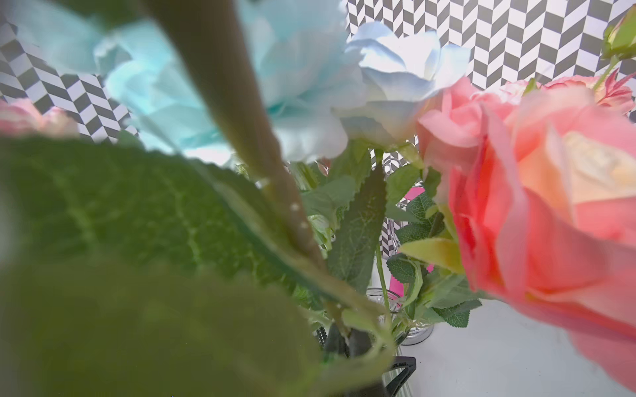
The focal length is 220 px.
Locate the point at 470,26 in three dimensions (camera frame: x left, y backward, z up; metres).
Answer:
(-0.307, -0.461, 0.339)

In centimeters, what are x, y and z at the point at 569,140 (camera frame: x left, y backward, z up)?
(-7.6, -6.9, 1.8)

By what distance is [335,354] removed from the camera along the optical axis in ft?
0.24

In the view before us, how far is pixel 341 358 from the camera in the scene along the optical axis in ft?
0.23

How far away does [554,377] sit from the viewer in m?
0.39

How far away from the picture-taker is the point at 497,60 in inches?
17.69

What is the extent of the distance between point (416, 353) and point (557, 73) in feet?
1.83

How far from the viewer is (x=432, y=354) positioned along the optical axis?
0.45 m

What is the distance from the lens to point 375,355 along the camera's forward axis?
0.220ft

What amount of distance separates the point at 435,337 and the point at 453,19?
64.1 centimetres

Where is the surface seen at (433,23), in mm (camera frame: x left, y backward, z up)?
(-252, -504, 377)

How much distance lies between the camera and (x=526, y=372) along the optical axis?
1.321 ft

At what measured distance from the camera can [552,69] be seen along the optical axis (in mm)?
402

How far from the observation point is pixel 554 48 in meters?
0.39

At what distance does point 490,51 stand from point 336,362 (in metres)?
0.61
